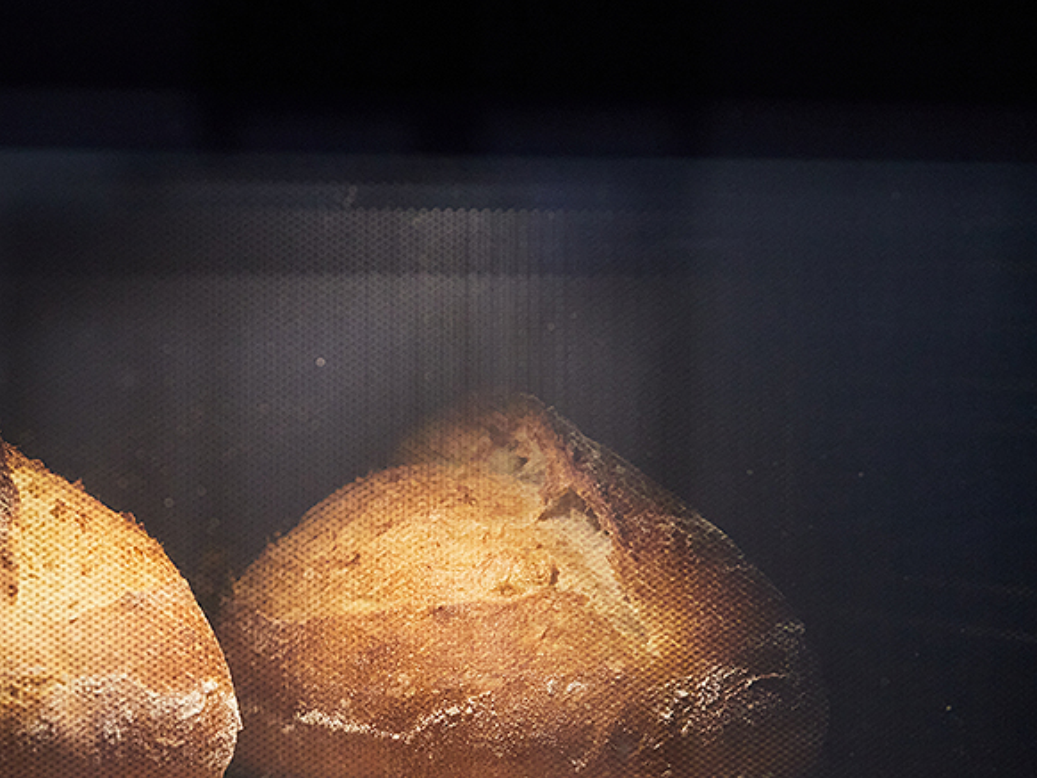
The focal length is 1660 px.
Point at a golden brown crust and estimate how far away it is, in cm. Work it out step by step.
Pixel: (514, 638)
Edge pixels: (225, 616), (813, 664)
Apparent size = sqrt((813 - 225)^2 + (664 - 616)^2) = 590 px
Real size ≈ 20.5 cm
Distance = focal length * real size / apparent size = 1660 * 20.5 / 590 = 57.7 cm
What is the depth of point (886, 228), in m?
0.506
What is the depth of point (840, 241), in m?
0.513
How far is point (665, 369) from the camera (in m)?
0.534
